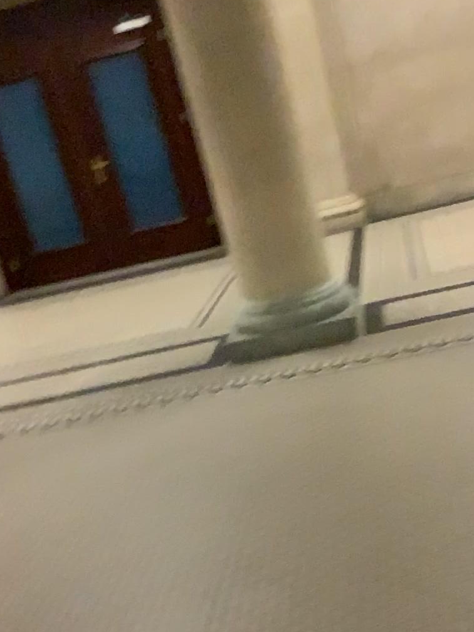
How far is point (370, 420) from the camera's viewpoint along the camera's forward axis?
4.04 m

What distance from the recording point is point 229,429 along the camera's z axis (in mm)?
4404

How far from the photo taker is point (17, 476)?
4573mm

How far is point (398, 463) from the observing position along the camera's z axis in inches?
139

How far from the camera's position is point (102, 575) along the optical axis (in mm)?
3272

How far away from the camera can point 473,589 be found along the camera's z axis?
2557 millimetres

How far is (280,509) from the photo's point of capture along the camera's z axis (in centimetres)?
342
